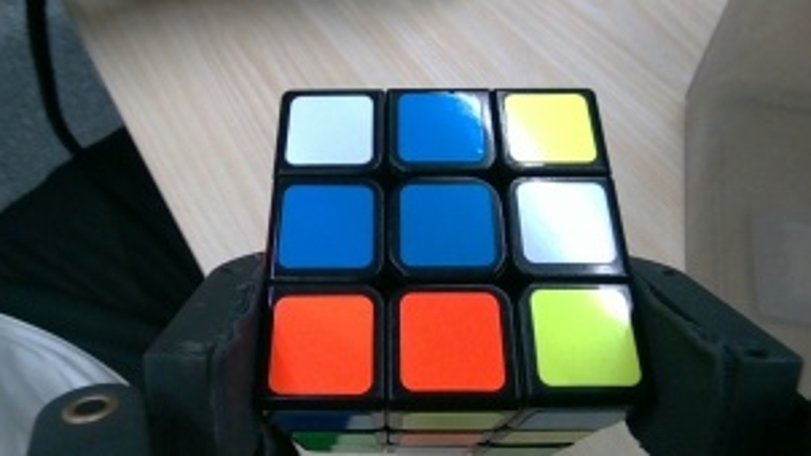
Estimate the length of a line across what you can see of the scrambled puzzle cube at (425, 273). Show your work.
Real span ≈ 5.4 cm
Endpoints: (267, 273), (629, 273)
Span in the image = 629 − 267 = 362 px
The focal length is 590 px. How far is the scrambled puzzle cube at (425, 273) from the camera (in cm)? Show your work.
Distance from the camera = focal length × real span ÷ span in the image = 590 × 5.4 ÷ 362 = 8.8 cm
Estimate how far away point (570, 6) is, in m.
0.30
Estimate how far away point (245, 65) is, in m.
0.29
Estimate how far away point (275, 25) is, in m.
0.30
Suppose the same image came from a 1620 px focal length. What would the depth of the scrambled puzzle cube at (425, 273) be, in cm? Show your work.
Distance from the camera = focal length × real span ÷ span in the image = 1620 × 5.4 ÷ 362 = 24.2 cm
